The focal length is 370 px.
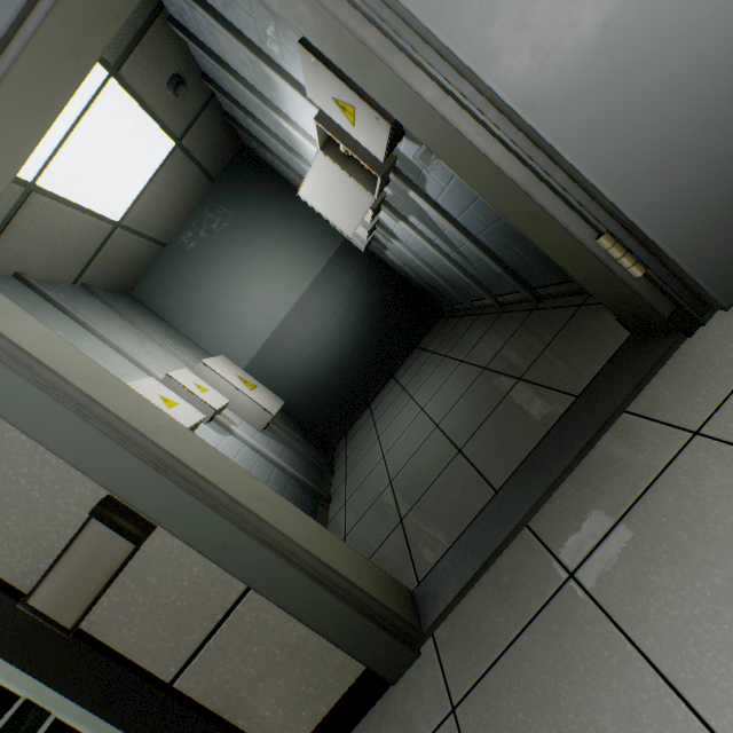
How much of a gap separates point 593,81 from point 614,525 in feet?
3.90

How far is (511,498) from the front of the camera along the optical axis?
135 centimetres

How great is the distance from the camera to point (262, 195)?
182 inches

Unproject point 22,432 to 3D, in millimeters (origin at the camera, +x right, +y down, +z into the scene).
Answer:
(-1037, 198, 1104)

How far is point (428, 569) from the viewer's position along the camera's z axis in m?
1.52

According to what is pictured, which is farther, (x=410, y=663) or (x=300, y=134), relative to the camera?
(x=300, y=134)

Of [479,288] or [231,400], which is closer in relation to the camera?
[479,288]

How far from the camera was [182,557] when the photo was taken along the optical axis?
1.21 m

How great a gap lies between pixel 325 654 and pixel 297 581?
1.03 ft

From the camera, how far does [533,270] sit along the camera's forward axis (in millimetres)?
2195

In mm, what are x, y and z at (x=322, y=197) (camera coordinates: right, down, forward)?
(-320, -1226, 2660)

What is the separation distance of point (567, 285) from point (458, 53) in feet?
4.62

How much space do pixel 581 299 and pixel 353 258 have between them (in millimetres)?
3268

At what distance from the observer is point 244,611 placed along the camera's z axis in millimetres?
1238

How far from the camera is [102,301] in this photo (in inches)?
150

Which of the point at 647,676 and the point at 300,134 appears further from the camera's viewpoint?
the point at 300,134

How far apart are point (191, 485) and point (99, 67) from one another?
9.91 feet

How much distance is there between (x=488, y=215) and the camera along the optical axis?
6.59ft

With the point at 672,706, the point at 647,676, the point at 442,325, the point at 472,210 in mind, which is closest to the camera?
the point at 672,706

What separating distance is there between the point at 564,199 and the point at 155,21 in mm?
3222

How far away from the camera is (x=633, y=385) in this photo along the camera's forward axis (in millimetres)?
1218

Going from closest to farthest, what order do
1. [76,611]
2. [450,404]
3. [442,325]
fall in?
[76,611], [450,404], [442,325]

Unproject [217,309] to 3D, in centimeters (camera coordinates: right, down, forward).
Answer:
(-194, -74, 475)
